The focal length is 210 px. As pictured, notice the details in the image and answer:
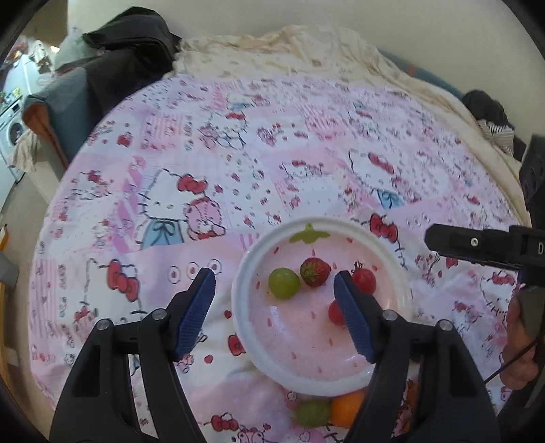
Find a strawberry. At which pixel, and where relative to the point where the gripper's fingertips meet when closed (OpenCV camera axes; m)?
(314, 272), offset (0.041, 0.019, 0.076)

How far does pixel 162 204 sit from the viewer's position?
0.779 feet

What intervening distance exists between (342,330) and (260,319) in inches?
3.52

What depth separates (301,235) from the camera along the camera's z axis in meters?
0.242

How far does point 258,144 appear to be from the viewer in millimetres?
346

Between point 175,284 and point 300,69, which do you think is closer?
point 175,284

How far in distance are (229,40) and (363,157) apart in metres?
1.181

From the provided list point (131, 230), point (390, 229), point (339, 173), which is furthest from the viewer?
point (339, 173)

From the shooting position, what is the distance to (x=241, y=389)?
5.35 inches

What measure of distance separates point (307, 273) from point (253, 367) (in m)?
0.107

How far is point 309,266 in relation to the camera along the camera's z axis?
20.9cm

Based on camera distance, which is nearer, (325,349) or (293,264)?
(325,349)

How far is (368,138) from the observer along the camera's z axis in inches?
15.47

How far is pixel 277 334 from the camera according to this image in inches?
7.22

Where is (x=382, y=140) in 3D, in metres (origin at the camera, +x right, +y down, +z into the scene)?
(0.243, -0.175, 0.401)

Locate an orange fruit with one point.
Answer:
[346, 409]

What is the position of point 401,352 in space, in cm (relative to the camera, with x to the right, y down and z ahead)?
(4.3, 4.6, 5.1)

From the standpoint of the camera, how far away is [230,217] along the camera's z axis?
0.238 m

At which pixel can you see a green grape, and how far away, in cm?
[283, 283], 19.6 cm

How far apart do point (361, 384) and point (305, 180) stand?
269mm
